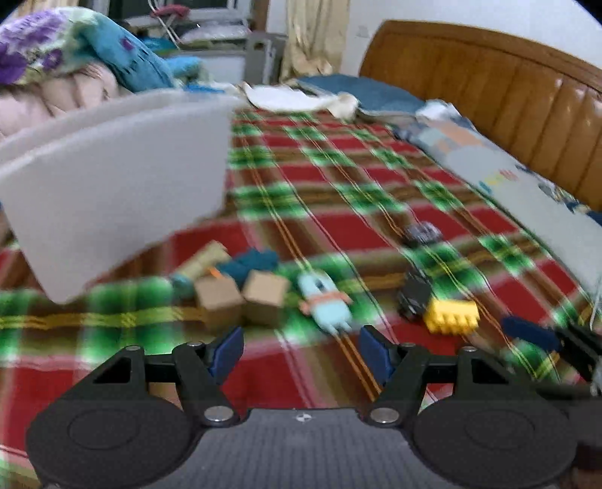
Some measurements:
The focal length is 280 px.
Can you see a yellow brick? Answer yes or no.
Yes.

How far off is point (x=141, y=99) from whoever took this picture?
28.7 centimeters.

Can you see a white plastic bin? Answer yes or no.
Yes.

Determine the distance from the black toy car at (x=414, y=297) to point (x=455, y=163).
49.5 centimeters.

